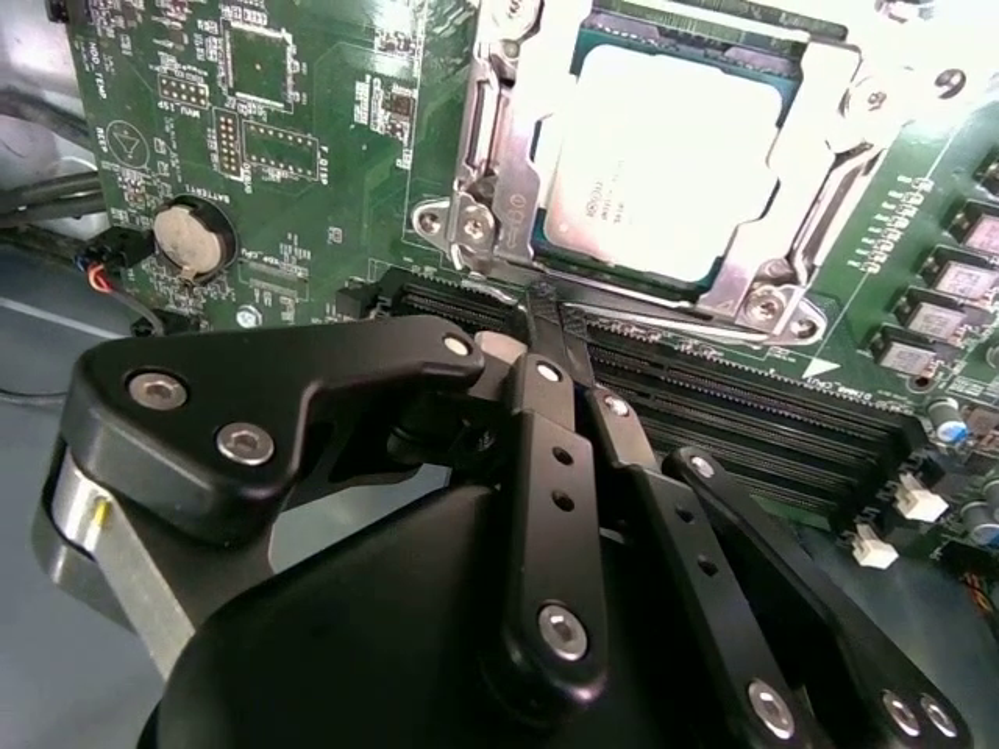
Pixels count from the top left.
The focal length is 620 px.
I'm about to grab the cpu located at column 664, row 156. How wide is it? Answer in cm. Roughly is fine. 4 cm.
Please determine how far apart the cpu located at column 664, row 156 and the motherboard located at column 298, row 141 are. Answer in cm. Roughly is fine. 9 cm.
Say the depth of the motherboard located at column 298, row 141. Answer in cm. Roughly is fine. 15 cm.
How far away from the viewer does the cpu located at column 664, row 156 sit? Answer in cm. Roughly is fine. 13 cm.
